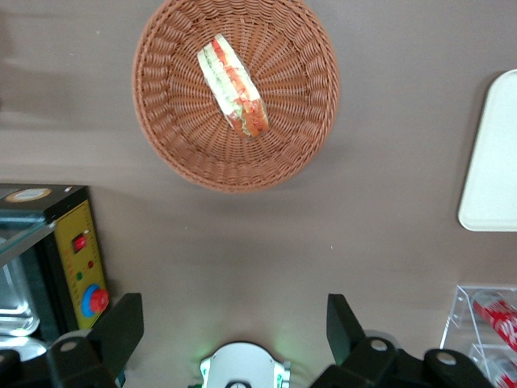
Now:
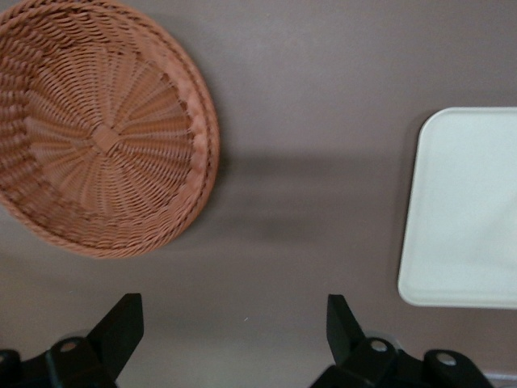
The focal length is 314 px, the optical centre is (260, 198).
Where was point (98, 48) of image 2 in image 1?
[236, 19]
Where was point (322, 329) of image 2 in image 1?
[393, 254]
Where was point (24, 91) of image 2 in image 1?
[171, 56]
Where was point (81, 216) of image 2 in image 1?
[208, 160]
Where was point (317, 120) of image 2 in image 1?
[407, 80]
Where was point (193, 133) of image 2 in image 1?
[309, 90]
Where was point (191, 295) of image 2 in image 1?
[289, 228]
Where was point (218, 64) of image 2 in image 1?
[332, 33]
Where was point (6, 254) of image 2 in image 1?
[135, 196]
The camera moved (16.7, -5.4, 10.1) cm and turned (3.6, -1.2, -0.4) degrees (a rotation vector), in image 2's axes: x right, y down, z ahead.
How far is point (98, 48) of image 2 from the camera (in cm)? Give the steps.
Same point in image 1: (236, 19)
Lens distortion: small
Corrected for the turn = (236, 19) rotated by (-3.6, 1.2, 0.4) degrees = (244, 44)
Shift in x = 244 - 98 = 146 px
Pixels from centre = 244 - 260 = -16 px
Depth = (focal length * move right - pixels from centre * move ahead) / shift = (314 * 16.7 - (-16) * 10.1) / 146 = (5243.8 - (-161.6)) / 146 = 5405.4 / 146 = 37.0 cm
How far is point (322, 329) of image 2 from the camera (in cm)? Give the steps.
Same point in image 1: (393, 254)
Lens distortion: small
Corrected for the turn = (393, 254) rotated by (-3.6, 1.2, 0.4) degrees = (402, 276)
Shift in x = 402 - 322 = 80 px
Pixels from centre = 402 - 260 = 142 px
Depth = (focal length * move right - pixels from centre * move ahead) / shift = (314 * 16.7 - 142 * 10.1) / 80 = (5243.8 - 1434.2) / 80 = 3809.6 / 80 = 47.6 cm
